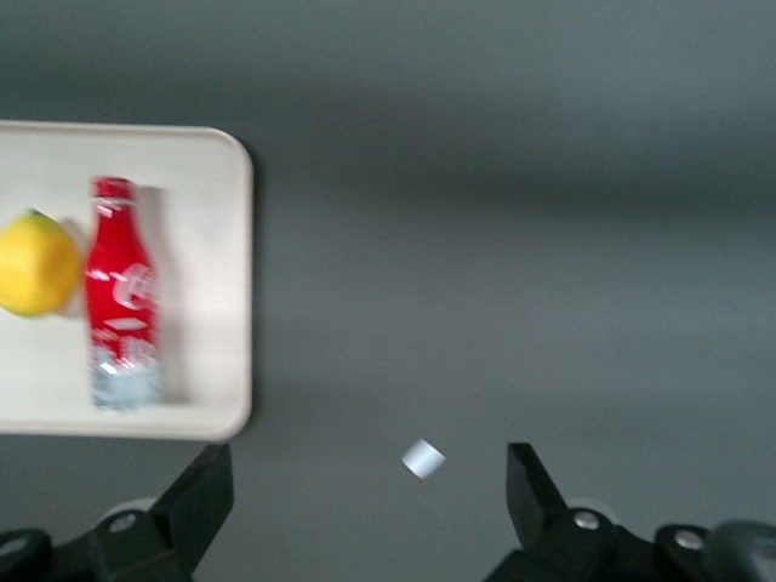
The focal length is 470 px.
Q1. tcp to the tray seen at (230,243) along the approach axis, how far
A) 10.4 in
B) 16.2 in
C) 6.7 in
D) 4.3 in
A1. A

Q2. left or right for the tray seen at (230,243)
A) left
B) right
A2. A

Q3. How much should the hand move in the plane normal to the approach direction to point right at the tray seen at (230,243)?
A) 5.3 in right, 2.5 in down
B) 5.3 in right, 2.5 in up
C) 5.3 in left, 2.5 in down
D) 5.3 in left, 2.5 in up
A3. D

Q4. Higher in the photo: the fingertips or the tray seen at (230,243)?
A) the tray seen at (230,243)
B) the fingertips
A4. A

